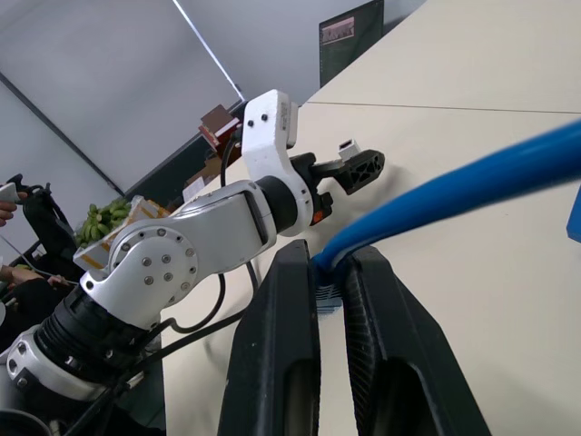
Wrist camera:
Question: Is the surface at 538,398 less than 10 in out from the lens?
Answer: yep

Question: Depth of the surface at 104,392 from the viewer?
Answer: roughly 23.2 cm

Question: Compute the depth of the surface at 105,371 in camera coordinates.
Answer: roughly 22.9 cm

